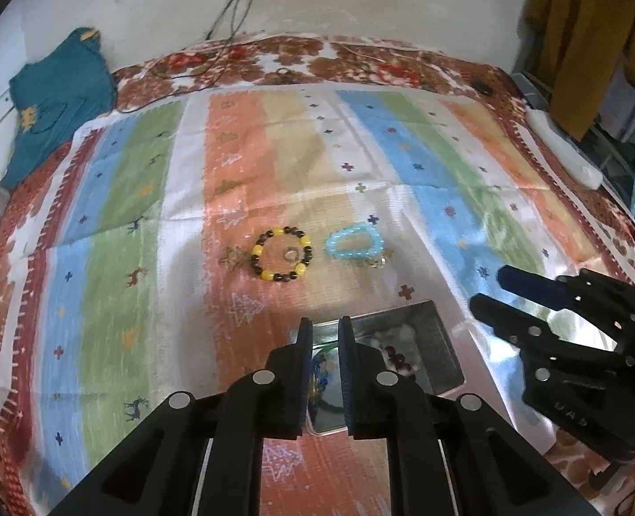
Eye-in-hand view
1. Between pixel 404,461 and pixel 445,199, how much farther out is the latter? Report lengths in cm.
The gap is 36.6 cm.
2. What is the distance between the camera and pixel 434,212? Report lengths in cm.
It's roughly 39.2 cm from the lens.
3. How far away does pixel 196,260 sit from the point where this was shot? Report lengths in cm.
About 31.1 cm.
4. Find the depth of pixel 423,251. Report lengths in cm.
Estimated at 34.4 cm.
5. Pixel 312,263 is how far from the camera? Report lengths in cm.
Pixel 312,263 sits about 33.0 cm away.
